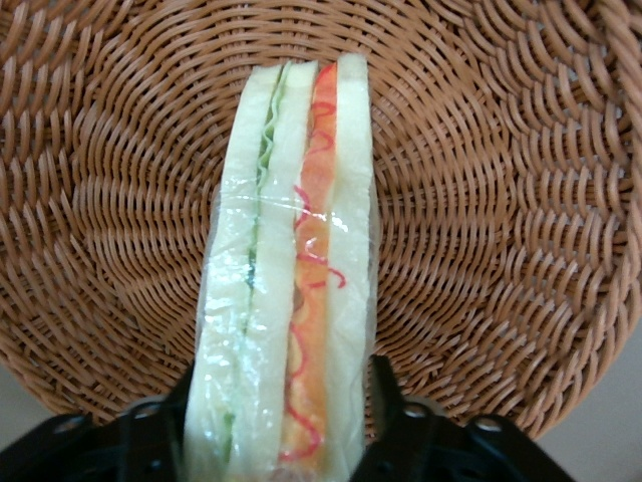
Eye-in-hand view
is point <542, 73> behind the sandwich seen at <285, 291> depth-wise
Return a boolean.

true

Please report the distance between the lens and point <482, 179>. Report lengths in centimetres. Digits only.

17.5

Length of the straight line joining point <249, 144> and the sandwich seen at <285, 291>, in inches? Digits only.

2.2

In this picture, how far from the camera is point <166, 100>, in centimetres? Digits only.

17.7

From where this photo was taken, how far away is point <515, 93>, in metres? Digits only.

0.156

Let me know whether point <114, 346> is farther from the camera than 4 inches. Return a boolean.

true

